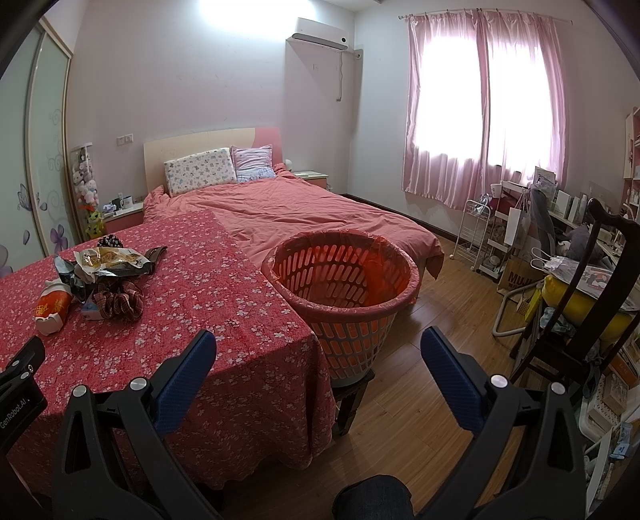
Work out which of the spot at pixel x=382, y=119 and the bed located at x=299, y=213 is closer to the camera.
the bed located at x=299, y=213
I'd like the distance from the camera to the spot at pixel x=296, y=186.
approximately 2.02m
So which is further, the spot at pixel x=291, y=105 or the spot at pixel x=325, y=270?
the spot at pixel x=291, y=105
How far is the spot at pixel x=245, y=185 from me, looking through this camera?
approximately 2.00m
